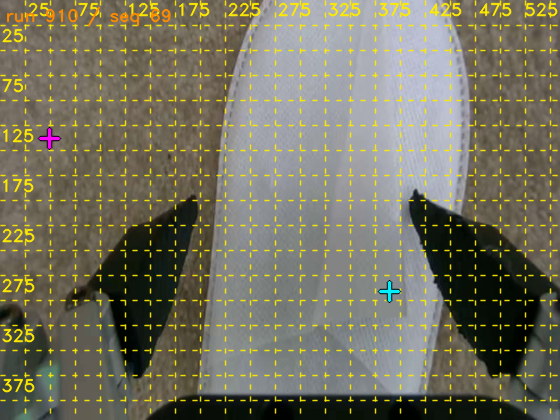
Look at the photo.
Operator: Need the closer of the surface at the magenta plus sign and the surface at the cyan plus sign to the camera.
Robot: The surface at the cyan plus sign
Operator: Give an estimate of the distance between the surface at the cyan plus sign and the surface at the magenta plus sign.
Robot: 17.7 cm
